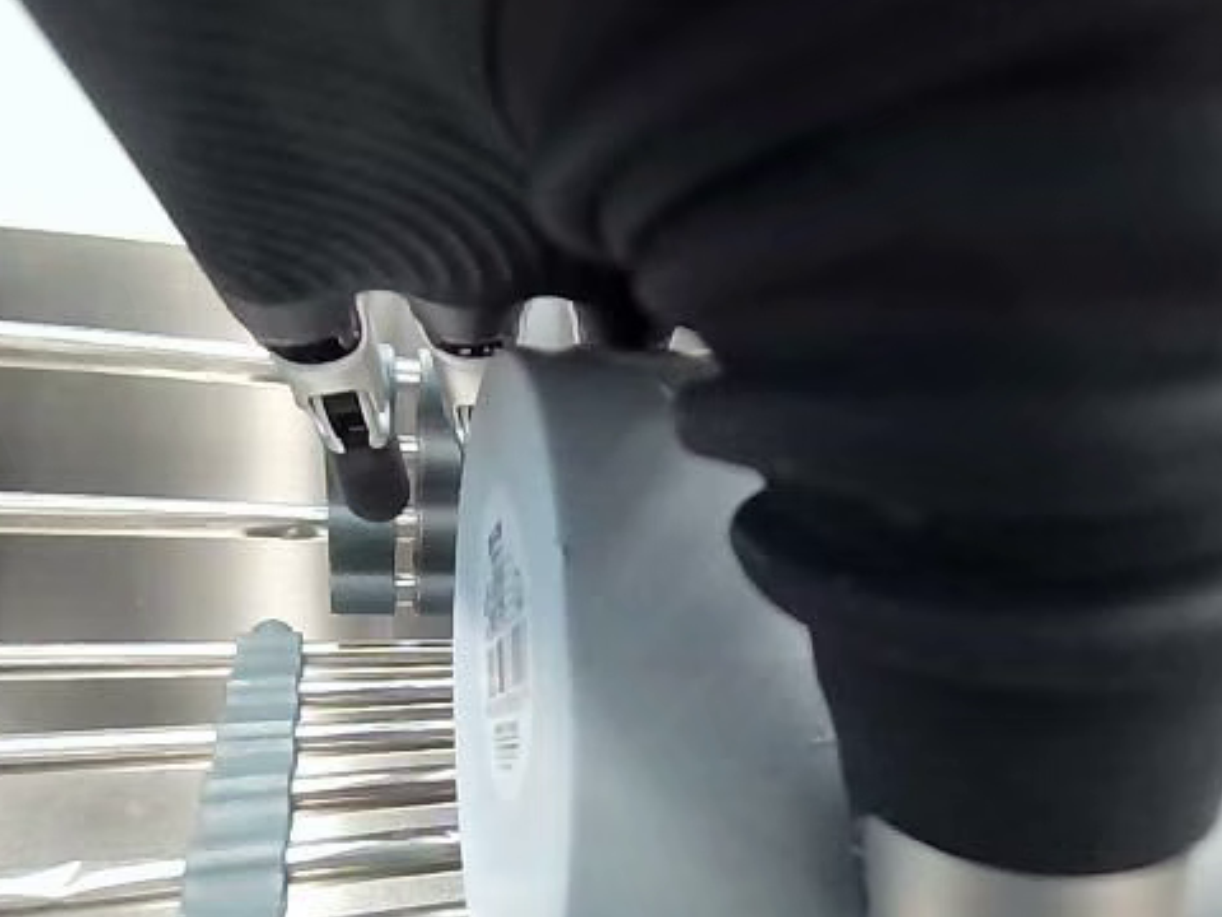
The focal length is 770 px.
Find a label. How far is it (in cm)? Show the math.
Position in the image: (502, 587)
Opposite edges: (504, 510), (511, 795)
Apparent size = √((511 - 504)² + (795 - 510)²) = 285 px
Physical size ≈ 3.4 cm
Depth = focal length · physical size / apparent size = 770 · 3.4 / 285 = 9.2 cm
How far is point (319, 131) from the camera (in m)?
0.067
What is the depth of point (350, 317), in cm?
11.2
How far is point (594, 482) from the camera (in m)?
0.076
